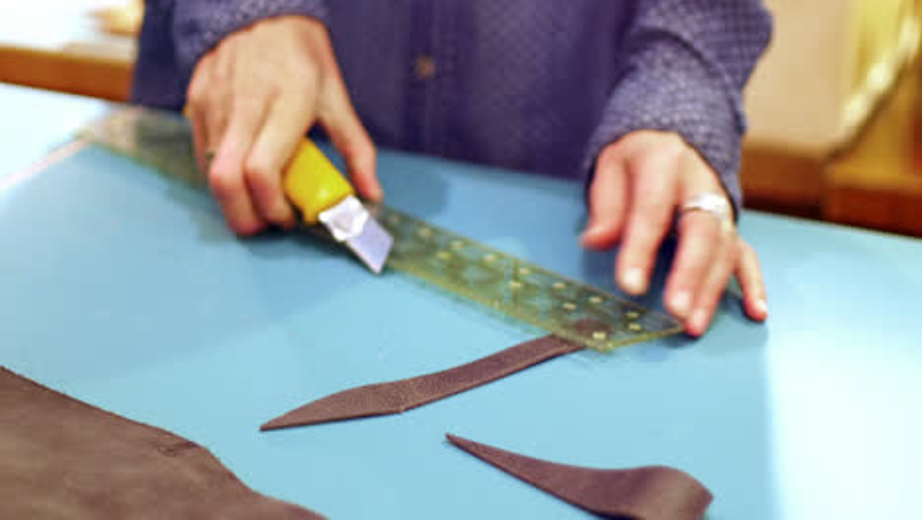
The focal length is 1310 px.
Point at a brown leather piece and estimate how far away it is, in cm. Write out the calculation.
Location: (422, 387)
Endpoints: (264, 430), (580, 347)
Apparent size = sqrt((580 - 264)^2 + (430 - 347)^2) = 327 px
True size: about 16.1 cm
Distance = focal length * true size / apparent size = 1310 * 16.1 / 327 = 64.5 cm
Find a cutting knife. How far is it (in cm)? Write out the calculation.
Location: (333, 205)
Endpoints: (292, 158), (383, 266)
Apparent size = sqrt((383 - 292)^2 + (266 - 158)^2) = 141 px
True size: about 8.5 cm
Distance = focal length * true size / apparent size = 1310 * 8.5 / 141 = 79.0 cm
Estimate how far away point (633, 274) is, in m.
0.723
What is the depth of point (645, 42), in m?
0.894
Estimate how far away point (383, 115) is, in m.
1.065
